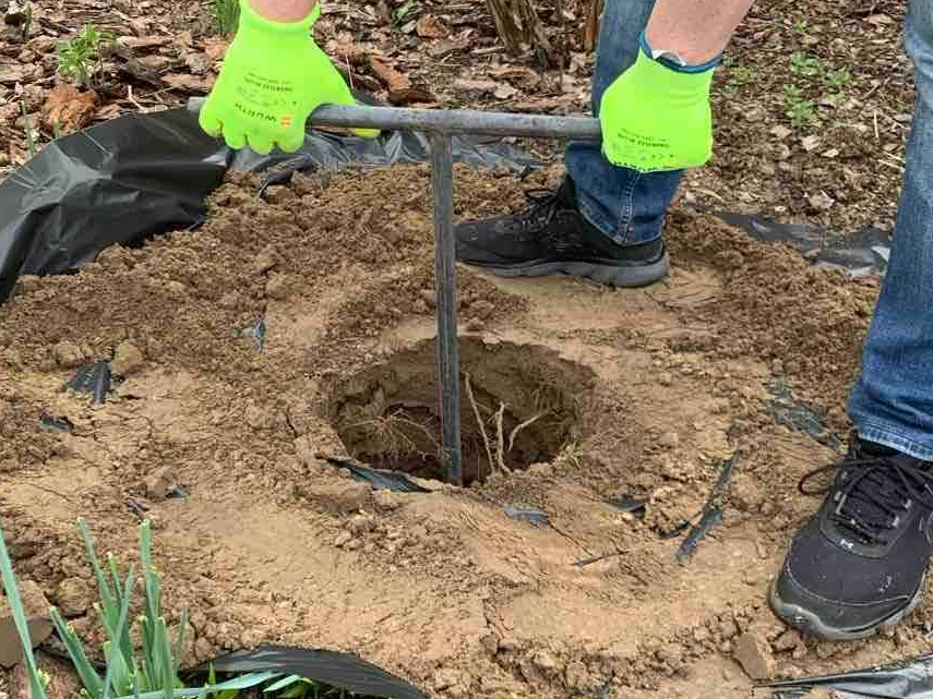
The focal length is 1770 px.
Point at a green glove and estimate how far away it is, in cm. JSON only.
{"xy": [271, 84], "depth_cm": 199.3}
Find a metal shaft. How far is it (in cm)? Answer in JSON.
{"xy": [445, 311], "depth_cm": 203.4}
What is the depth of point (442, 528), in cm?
194.2
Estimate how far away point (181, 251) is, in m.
2.35
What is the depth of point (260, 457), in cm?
205.6
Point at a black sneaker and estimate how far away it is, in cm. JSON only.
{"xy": [557, 245], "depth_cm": 236.1}
